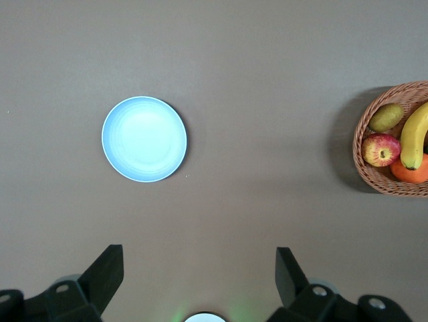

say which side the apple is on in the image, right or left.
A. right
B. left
A
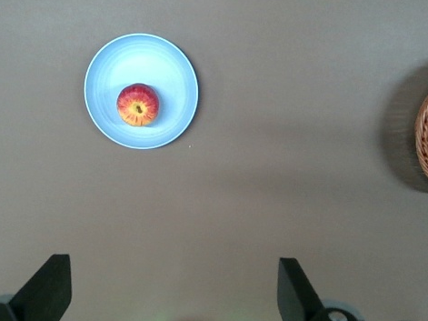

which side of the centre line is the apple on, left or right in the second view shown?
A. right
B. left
B
